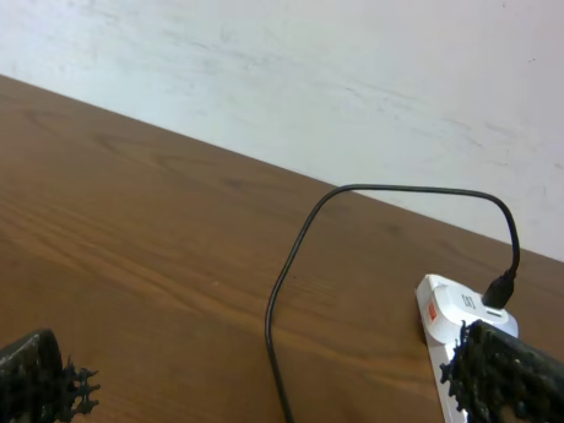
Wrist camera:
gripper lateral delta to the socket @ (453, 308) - right by 16.3 centimetres
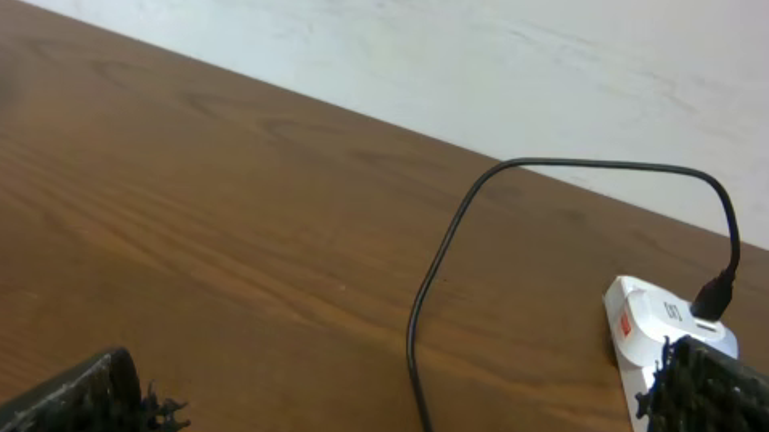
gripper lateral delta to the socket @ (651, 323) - right by 16.1 centimetres
